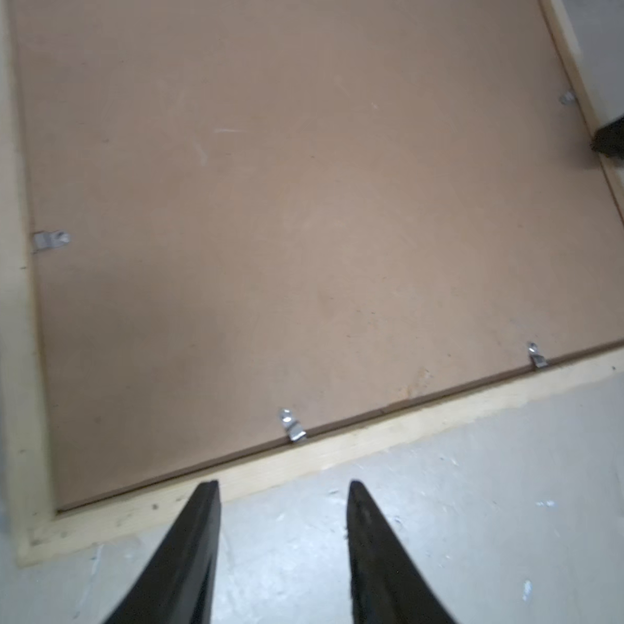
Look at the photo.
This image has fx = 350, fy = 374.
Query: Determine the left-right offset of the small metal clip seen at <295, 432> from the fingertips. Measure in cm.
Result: right: 0.9 centimeters
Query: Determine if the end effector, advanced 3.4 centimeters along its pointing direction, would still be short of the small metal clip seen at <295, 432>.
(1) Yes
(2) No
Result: 1
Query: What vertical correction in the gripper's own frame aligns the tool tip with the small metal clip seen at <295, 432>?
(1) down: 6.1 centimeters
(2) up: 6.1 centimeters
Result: 1
